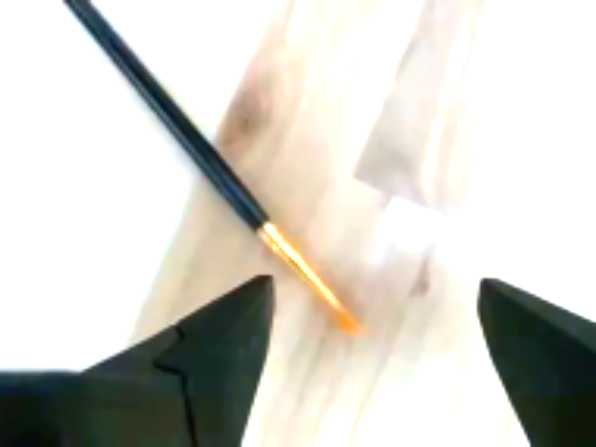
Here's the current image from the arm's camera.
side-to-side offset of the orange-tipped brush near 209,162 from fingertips 5.1 centimeters to the left to line up with the orange-tipped brush near 209,162.
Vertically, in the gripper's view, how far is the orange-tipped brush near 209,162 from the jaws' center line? Move 3.1 centimeters up.
